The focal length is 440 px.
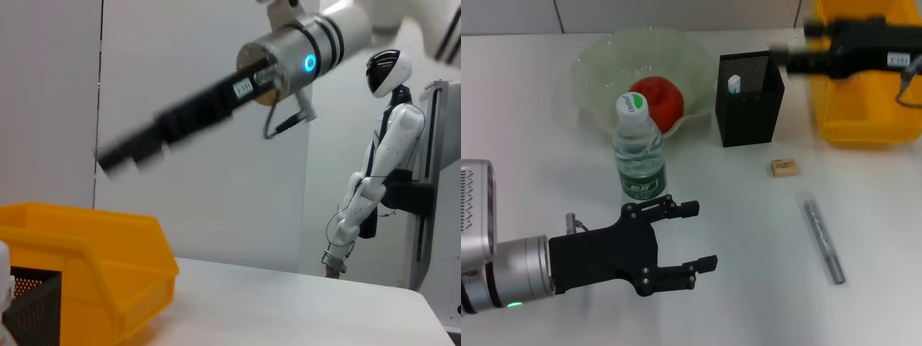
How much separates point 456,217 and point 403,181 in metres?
0.255

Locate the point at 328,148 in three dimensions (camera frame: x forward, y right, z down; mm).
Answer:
(2603, 606, -160)

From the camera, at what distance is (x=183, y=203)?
0.836m

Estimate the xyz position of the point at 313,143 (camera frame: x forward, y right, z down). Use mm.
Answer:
(2622, 525, -187)

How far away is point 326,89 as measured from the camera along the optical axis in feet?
8.483

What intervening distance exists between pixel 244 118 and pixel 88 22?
337 millimetres

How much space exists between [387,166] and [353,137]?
0.749 m

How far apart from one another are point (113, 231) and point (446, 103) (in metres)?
1.764

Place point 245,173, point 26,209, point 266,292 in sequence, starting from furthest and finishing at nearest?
point 245,173 > point 266,292 > point 26,209

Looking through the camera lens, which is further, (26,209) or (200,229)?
(200,229)

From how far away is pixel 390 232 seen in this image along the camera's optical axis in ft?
8.567

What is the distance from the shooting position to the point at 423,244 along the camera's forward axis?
1.967 meters

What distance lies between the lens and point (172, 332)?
503 mm

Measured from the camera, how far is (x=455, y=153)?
189.0 cm

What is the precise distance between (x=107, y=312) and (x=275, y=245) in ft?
1.476

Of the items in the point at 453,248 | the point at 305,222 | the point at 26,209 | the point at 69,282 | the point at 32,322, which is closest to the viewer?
the point at 32,322

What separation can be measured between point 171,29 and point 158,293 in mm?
527

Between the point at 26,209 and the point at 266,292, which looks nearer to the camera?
the point at 26,209

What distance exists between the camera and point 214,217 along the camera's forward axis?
2.708 ft

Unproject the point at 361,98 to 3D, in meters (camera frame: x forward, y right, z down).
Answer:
(2.547, 0.782, -0.447)

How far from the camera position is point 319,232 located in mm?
2639

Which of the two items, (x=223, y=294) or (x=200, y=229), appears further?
(x=200, y=229)

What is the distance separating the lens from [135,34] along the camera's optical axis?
0.836m
